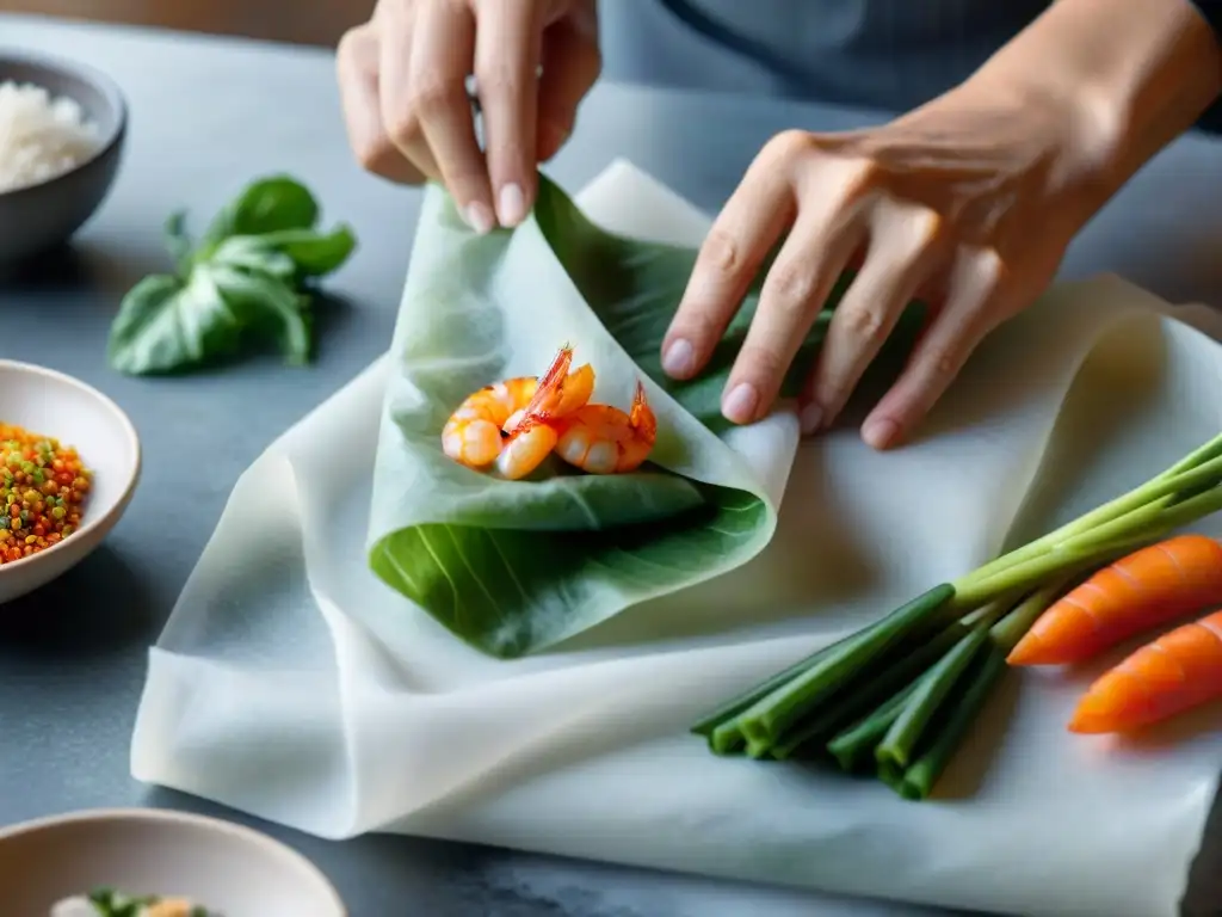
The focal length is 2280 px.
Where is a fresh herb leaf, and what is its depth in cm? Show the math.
Position in the image: (233, 284)
Endpoints: (112, 367), (345, 225)
Size in pixels = sqrt((345 - 112)^2 + (367 - 225)^2) = 273 px
Actual size ≈ 10.5 cm
Distance = focal length * actual size / size in pixels = 2280 * 10.5 / 273 = 87.7 cm
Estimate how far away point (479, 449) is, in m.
0.751
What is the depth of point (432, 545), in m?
0.739
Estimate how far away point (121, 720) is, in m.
0.719
